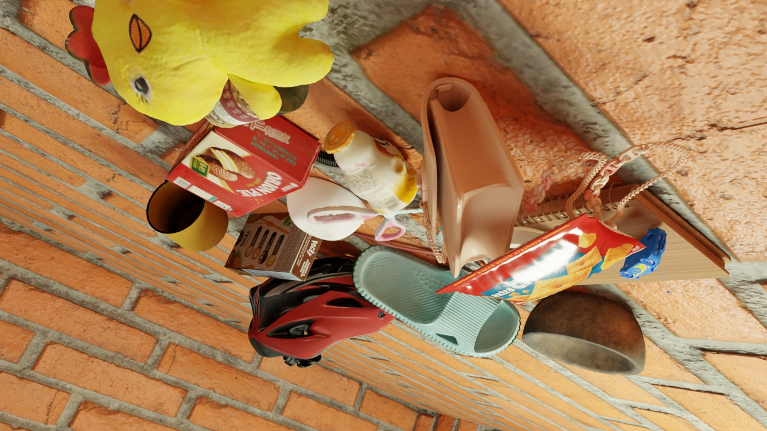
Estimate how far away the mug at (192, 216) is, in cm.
91.3
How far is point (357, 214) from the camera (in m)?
0.665
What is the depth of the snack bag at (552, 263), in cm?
45.4
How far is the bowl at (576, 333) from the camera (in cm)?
77.1
